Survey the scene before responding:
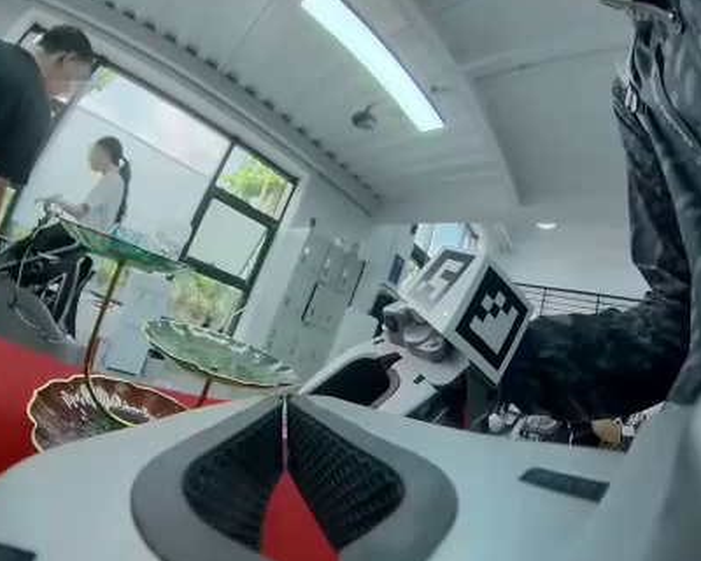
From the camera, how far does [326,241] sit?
279.1 cm

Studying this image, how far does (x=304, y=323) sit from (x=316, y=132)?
210.2 cm

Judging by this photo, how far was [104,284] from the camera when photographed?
6.201 feet

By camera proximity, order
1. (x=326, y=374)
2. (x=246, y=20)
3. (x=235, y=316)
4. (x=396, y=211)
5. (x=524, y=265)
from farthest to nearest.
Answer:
(x=524, y=265), (x=396, y=211), (x=235, y=316), (x=246, y=20), (x=326, y=374)

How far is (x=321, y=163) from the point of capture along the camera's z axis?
3.00 metres

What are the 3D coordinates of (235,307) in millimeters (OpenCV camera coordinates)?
(-1349, 341, 2944)

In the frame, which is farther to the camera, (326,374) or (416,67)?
(416,67)

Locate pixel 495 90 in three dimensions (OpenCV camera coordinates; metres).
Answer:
(1.107, -1.317, 1.608)

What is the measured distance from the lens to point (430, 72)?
1.63 meters

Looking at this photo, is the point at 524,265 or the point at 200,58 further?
the point at 524,265

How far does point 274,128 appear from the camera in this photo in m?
2.49

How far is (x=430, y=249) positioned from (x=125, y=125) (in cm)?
538.5

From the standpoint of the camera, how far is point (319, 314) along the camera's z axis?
285.7 centimetres

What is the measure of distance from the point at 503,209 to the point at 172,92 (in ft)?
11.85

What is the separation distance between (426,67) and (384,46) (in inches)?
22.01

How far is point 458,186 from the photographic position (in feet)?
9.68

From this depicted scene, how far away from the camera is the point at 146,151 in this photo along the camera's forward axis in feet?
6.42

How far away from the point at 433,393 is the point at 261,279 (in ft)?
9.79

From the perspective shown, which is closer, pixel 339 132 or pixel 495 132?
pixel 495 132

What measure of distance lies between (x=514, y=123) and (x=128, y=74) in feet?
11.75

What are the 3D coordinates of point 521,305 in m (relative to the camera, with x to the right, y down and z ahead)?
(0.125, 0.019, 0.187)

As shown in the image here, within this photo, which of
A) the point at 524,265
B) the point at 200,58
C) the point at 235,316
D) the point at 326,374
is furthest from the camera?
the point at 524,265

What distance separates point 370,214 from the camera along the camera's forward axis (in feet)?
12.41
